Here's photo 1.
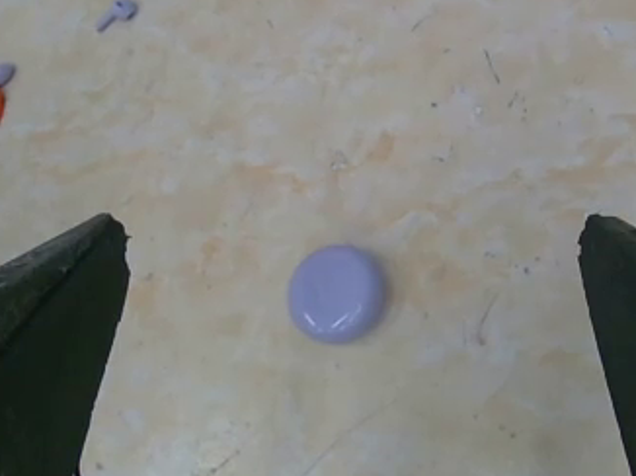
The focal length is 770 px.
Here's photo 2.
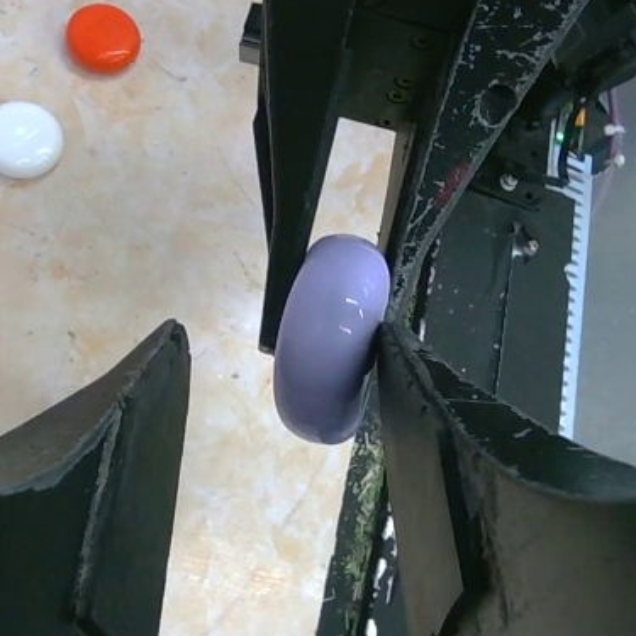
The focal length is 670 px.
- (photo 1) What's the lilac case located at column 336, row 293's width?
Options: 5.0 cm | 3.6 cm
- 5.0 cm
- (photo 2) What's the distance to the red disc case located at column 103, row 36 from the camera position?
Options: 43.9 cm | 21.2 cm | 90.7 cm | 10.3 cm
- 43.9 cm
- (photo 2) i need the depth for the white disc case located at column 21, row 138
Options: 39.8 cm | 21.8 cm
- 39.8 cm
